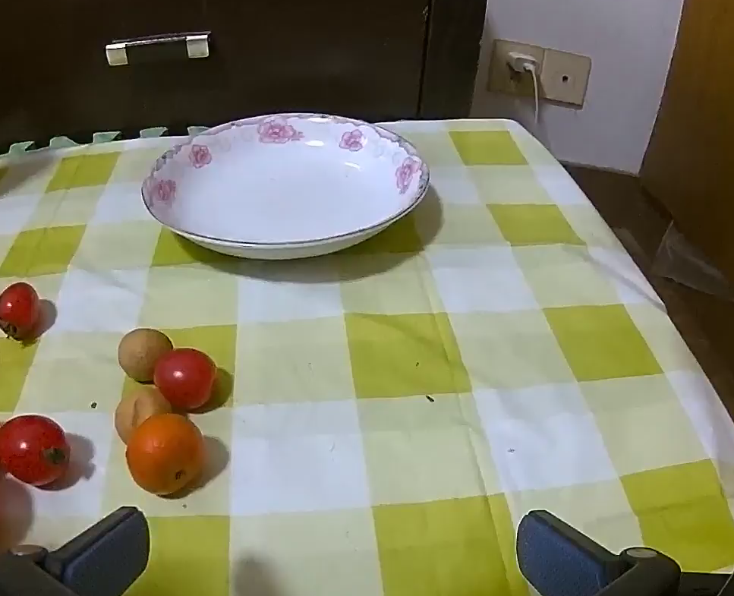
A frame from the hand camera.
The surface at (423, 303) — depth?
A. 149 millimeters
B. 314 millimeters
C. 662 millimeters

B

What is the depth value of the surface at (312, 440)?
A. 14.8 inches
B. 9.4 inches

B

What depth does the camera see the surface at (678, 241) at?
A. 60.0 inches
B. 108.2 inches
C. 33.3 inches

C

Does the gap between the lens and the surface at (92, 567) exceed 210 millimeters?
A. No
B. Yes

A

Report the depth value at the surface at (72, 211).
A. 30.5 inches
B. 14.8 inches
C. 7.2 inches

B

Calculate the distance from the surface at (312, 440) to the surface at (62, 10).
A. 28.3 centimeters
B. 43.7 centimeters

B

